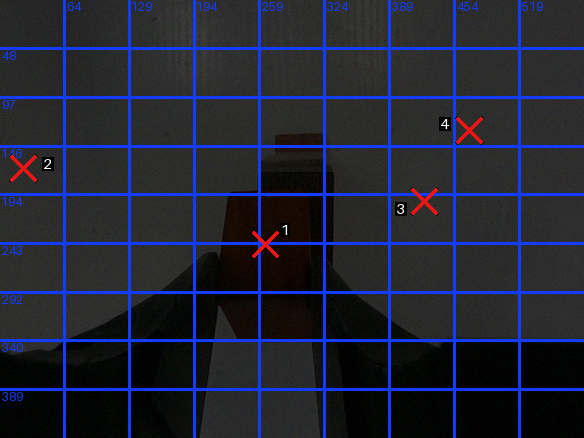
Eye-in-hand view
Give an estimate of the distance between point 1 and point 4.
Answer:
approx. 18.8 cm
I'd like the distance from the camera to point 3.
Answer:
approx. 28.6 cm
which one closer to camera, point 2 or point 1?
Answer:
point 1
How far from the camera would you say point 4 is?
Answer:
approx. 27.4 cm
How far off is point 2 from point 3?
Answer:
approx. 27.5 cm
